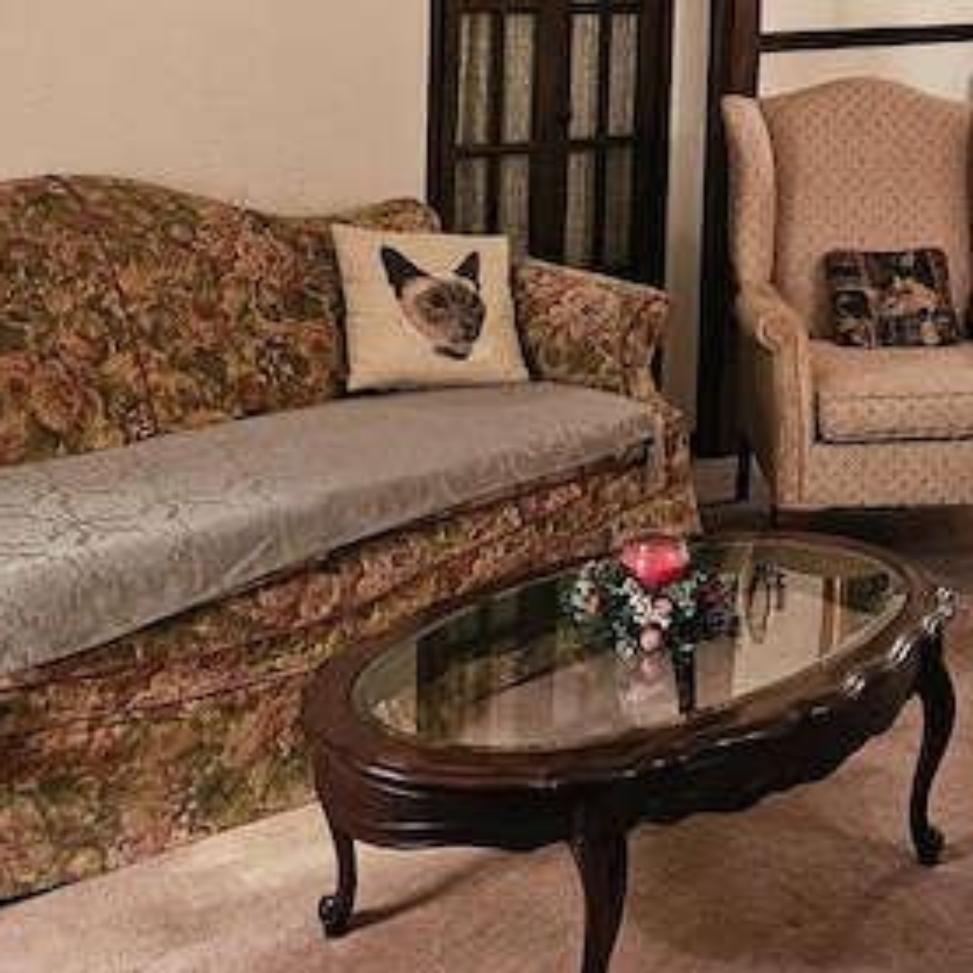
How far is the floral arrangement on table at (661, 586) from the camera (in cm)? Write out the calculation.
Edges: (566, 594), (733, 594)
Real size ~ 25.2 cm
Apparent size = 733 - 566 = 167 px
Focal length ~ 2070 px
Depth = focal length * real size / apparent size = 2070 * 25.2 / 167 = 312.4 cm
